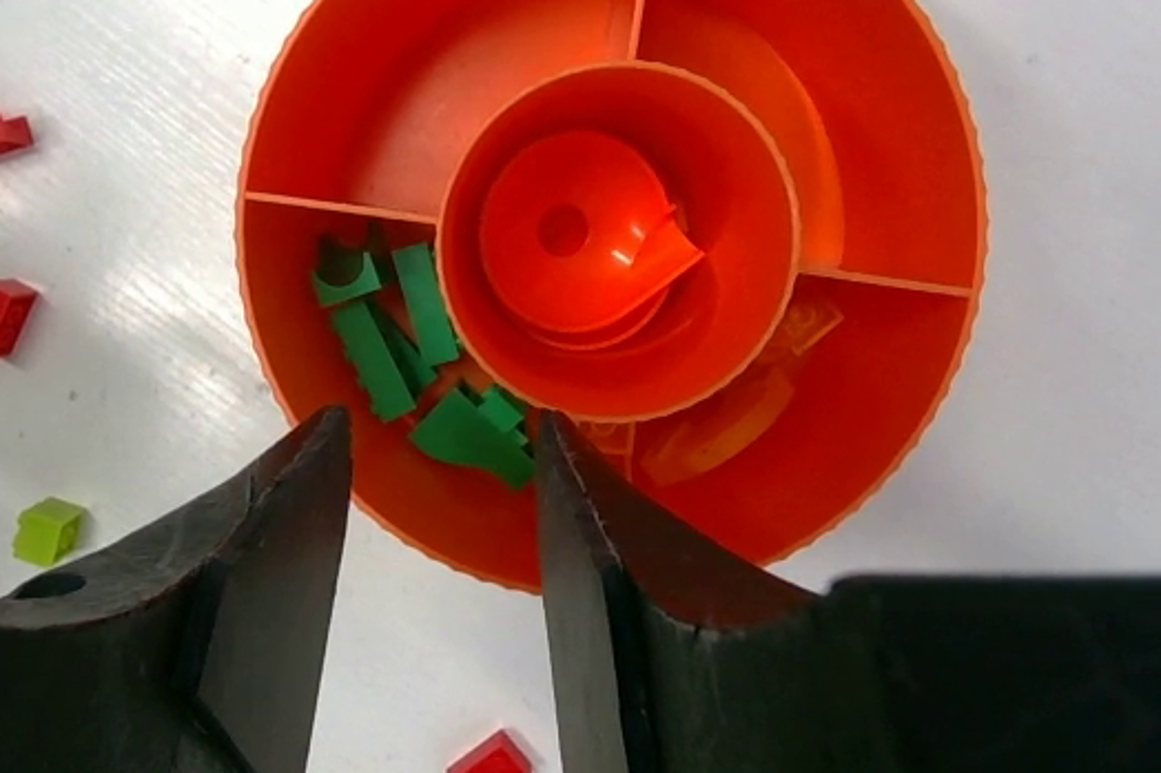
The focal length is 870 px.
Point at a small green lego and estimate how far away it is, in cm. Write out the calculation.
Pixel: (49, 526)
Edge pixels: (37, 563), (58, 499)
Size in pixels = √((58 - 37)² + (563 - 499)²) = 67 px
Physical size ≈ 2.0 cm
Depth = focal length × physical size / size in pixels = 870 × 2.0 / 67 = 26.0 cm
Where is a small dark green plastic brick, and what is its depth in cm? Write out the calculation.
Pixel: (415, 269)
Edge pixels: (409, 246), (442, 361)
Size in pixels = √((442 - 409)² + (361 - 246)²) = 120 px
Physical size ≈ 3.1 cm
Depth = focal length × physical size / size in pixels = 870 × 3.1 / 120 = 22.5 cm
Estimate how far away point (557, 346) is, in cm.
21.2
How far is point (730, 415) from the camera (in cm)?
22.2
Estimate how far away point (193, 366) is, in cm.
27.8
